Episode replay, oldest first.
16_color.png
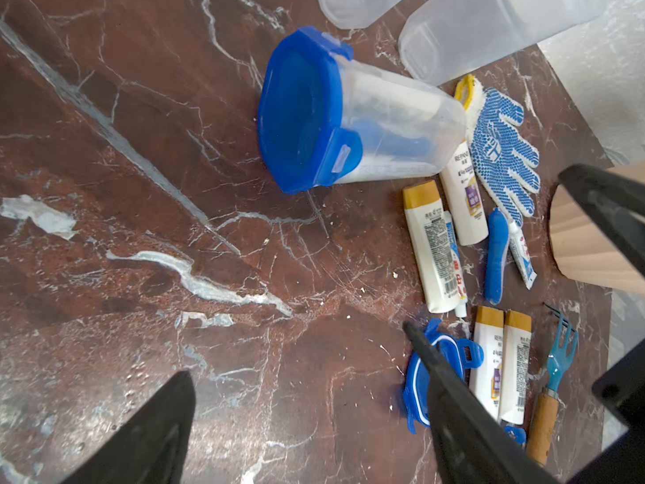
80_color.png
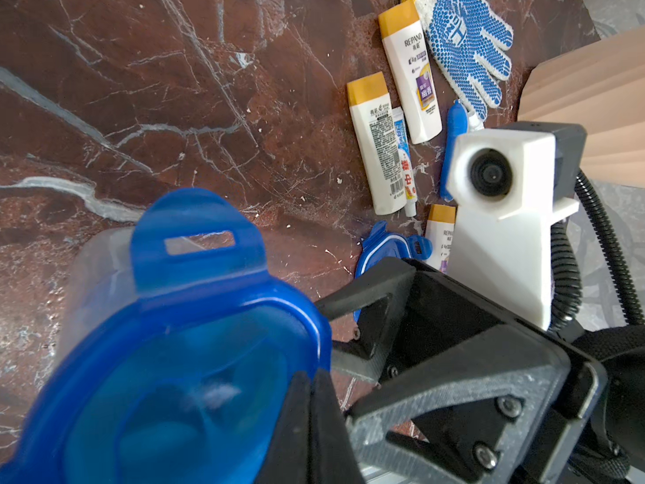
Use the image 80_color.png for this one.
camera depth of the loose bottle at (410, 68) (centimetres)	27.7
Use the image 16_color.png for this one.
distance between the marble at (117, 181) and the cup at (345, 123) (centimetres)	13.4
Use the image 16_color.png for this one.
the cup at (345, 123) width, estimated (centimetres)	7.8
